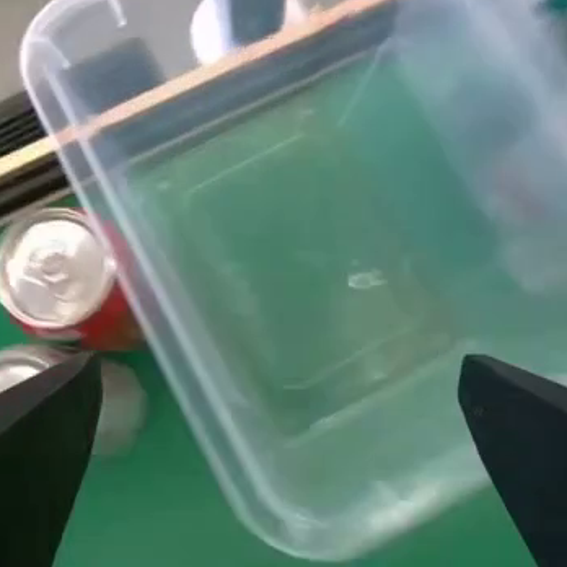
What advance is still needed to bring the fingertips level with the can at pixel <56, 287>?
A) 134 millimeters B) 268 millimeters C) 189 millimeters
A) 134 millimeters
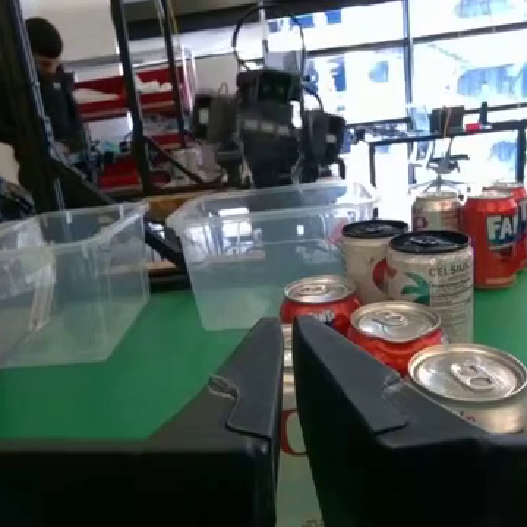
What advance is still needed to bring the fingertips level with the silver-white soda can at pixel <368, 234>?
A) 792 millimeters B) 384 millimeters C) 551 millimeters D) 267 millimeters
D) 267 millimeters
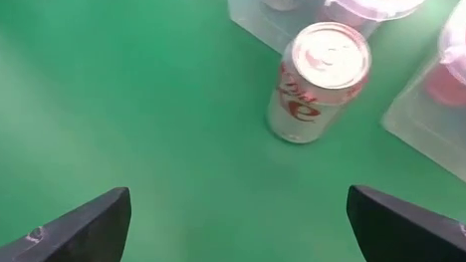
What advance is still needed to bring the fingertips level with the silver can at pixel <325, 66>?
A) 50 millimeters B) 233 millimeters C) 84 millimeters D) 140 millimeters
D) 140 millimeters
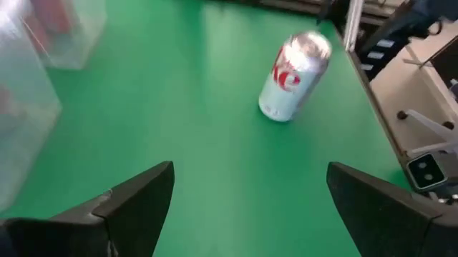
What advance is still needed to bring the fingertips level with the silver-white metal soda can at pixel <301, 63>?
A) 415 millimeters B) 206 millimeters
B) 206 millimeters
